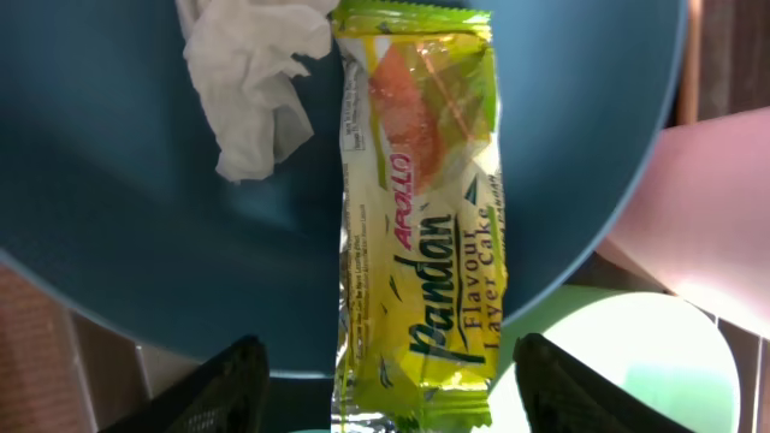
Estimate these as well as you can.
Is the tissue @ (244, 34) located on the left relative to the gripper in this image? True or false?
true
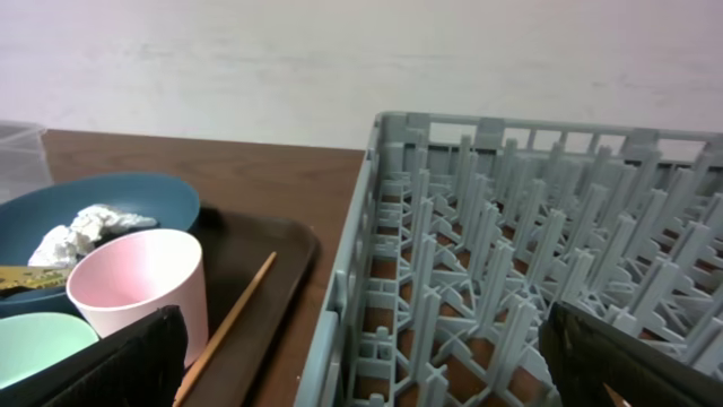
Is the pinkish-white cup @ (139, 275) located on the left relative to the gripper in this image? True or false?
true
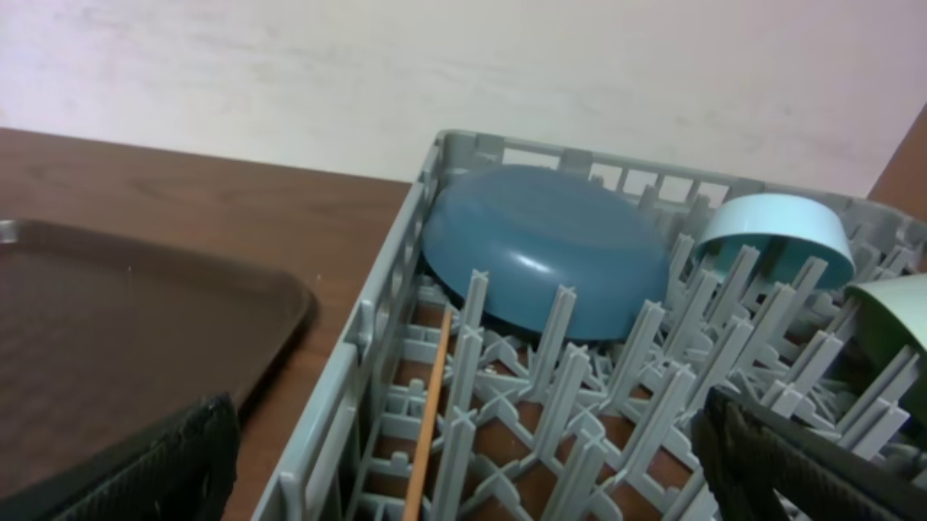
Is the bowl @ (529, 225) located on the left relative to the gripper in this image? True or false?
false
